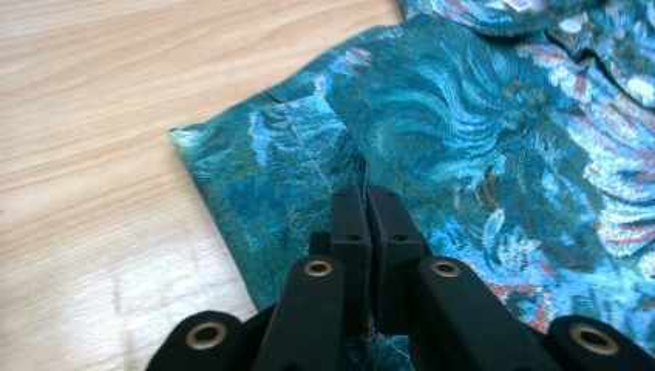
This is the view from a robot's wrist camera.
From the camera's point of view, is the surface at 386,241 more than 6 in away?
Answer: no
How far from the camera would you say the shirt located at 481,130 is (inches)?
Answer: The depth is 6.0 in.
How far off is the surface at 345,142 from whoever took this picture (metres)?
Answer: Estimated at 0.121 m.
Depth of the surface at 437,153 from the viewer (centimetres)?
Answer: About 14.1 cm from the camera.
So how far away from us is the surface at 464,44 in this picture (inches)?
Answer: The surface at 464,44 sits about 6.9 in away.
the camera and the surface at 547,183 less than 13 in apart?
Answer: yes
